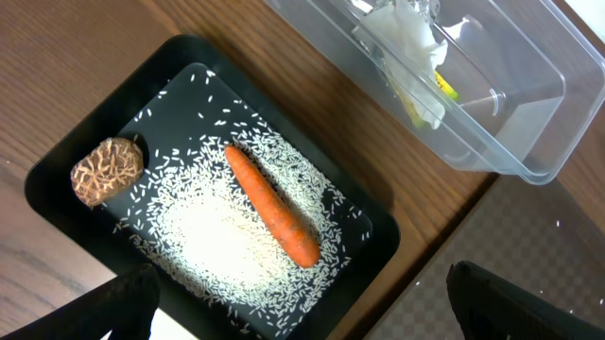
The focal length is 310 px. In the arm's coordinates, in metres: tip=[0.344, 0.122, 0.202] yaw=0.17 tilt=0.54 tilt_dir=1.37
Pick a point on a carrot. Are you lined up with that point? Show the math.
Carrot: at (286, 228)
Where the gripper would land: (258, 215)
Error right in the image ~ 0.026 m
Error up in the image ~ -0.010 m
Image right, in the arm's axes = (cos(yaw), sin(yaw)) = (cos(0.17), sin(0.17)) = (0.986, 0.169)
Image up, in the arm's axes = (-sin(yaw), cos(yaw)) = (-0.169, 0.986)
Move = error right * image right + error up * image up = 0.026 * (0.986, 0.169) + (-0.010) * (-0.169, 0.986) = (0.027, -0.005) m
New position = tip + move = (0.344, 0.122) + (0.027, -0.005) = (0.371, 0.117) m
Distance to move = sqrt(0.027**2 + (-0.005)**2) = 0.027 m
Lined up (within 0.02 m)? 0.027 >= 0.02, so no
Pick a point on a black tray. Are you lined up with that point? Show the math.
Black tray: at (85, 225)
Where the gripper would land: (258, 215)
Error right in the image ~ -0.148 m
Error up in the image ~ -0.009 m
Image right, in the arm's axes = (cos(yaw), sin(yaw)) = (cos(0.17), sin(0.17)) = (0.986, 0.169)
Image up, in the arm's axes = (-sin(yaw), cos(yaw)) = (-0.169, 0.986)
Move = error right * image right + error up * image up = -0.148 * (0.986, 0.169) + (-0.009) * (-0.169, 0.986) = (-0.144, -0.034) m
New position = tip + move = (0.344, 0.122) + (-0.144, -0.034) = (0.200, 0.088) m
Distance to move = sqrt((-0.144)**2 + (-0.034)**2) = 0.148 m
Lined up (within 0.02 m)? 0.148 >= 0.02, so no
